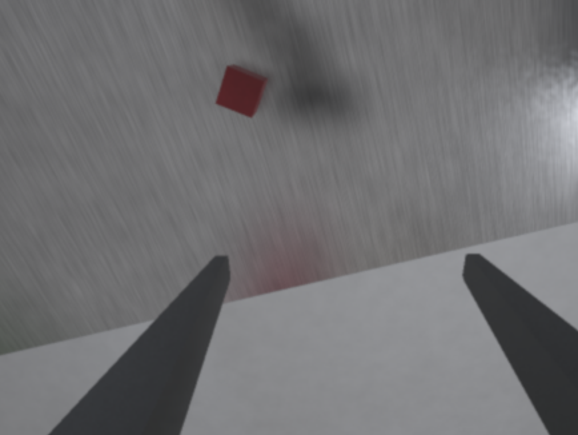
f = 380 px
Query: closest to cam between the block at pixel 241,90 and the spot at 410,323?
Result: The block at pixel 241,90.
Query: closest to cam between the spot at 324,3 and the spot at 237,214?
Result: The spot at 324,3.
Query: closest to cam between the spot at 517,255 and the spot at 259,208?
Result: The spot at 259,208.
